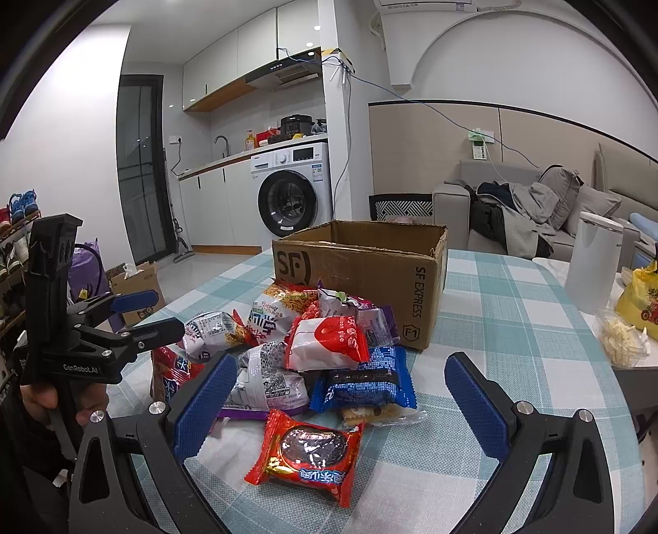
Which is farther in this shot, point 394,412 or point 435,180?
point 435,180

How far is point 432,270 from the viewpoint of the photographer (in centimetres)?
23.7

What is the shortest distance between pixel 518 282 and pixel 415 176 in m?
2.53

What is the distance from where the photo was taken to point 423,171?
99.28 inches

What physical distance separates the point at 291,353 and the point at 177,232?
3.41m

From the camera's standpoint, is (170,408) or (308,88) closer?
(170,408)

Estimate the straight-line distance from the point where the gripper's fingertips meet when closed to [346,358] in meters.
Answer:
0.07

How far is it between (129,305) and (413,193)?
2.88m

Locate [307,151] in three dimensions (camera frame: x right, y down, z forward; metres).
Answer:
(-0.274, -1.112, 1.884)

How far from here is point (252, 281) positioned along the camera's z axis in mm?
495

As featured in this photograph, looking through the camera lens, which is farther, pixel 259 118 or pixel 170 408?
pixel 259 118

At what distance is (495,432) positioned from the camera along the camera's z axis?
0.06m

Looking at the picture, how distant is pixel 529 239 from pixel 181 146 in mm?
3856

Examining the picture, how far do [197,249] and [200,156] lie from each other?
138.4 cm

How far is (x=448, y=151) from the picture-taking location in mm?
2308

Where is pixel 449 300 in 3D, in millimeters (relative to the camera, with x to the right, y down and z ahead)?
(175, 25, 381)

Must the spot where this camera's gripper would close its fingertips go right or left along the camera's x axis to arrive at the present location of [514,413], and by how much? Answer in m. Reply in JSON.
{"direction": "right", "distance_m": 0.054}

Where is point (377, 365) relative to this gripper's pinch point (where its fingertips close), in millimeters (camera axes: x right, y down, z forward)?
(30, 31, 75)

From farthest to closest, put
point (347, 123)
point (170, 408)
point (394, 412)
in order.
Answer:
point (347, 123) → point (394, 412) → point (170, 408)

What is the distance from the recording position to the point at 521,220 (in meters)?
1.15

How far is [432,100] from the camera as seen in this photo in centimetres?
209.9

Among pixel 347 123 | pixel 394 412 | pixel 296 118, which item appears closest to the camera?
pixel 394 412

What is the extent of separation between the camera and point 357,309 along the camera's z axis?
23.6 cm

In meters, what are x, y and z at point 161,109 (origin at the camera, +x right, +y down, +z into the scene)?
(-2.322, -2.270, 2.024)

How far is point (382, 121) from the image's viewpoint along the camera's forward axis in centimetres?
244.2

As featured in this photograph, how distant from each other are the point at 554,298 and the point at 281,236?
2165 millimetres

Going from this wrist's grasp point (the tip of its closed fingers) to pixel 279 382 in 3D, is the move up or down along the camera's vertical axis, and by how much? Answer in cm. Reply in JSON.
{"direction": "down", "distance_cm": 4.6}
